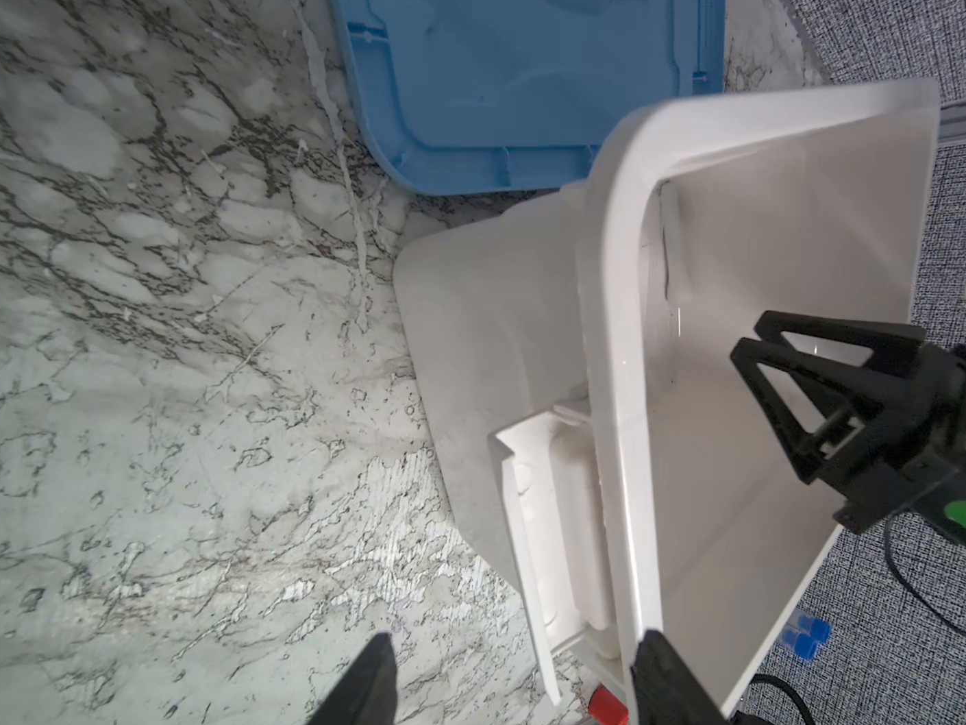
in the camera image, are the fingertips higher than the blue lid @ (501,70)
No.
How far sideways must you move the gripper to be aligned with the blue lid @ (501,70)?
0.3 cm left.
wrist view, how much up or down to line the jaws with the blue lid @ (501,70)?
12.7 cm up.
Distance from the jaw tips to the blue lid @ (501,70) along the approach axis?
25.6 cm.
